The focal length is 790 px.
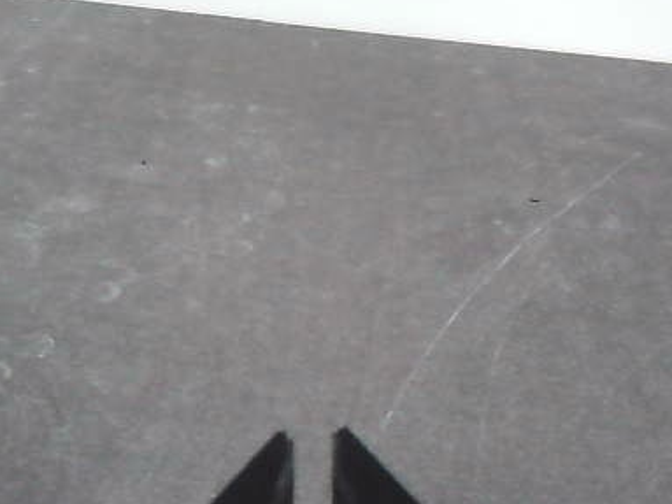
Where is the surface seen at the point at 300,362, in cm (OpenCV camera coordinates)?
(-1.4, 4.5, 31.9)

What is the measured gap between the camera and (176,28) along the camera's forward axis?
0.650m

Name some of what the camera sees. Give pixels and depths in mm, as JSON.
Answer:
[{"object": "pale scratch", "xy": [509, 255], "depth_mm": 410}]

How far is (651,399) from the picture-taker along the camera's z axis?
32.8 centimetres

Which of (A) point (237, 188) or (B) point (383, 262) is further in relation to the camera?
(A) point (237, 188)

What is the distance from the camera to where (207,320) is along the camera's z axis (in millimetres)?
334

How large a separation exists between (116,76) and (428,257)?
0.919ft

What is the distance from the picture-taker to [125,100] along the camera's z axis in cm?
51.7

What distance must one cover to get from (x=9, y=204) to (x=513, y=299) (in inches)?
9.90

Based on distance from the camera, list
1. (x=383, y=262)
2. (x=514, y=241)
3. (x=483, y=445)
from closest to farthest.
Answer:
1. (x=483, y=445)
2. (x=383, y=262)
3. (x=514, y=241)

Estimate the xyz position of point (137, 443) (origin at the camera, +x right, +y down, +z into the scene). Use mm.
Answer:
(-69, 67, 272)

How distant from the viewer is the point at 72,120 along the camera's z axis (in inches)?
19.04

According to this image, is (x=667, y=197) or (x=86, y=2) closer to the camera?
(x=667, y=197)

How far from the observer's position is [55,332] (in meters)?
0.316

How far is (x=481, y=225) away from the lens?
432 mm

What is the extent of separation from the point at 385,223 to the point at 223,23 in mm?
335

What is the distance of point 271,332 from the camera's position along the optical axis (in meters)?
0.333

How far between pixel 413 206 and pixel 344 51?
9.95 inches
